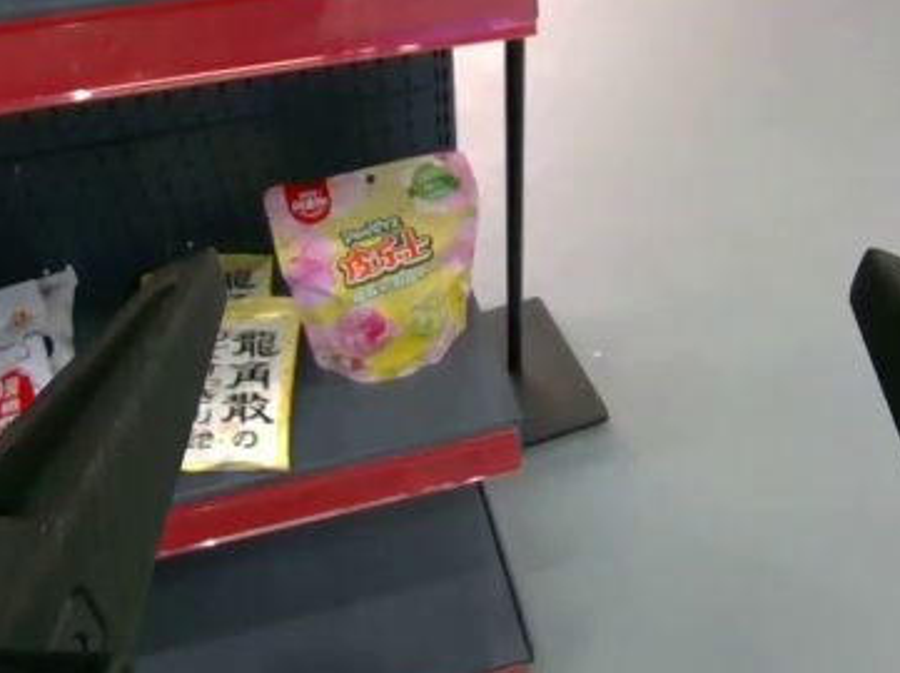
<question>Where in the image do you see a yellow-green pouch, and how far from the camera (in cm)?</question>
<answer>(382, 270), 68.8 centimetres</answer>
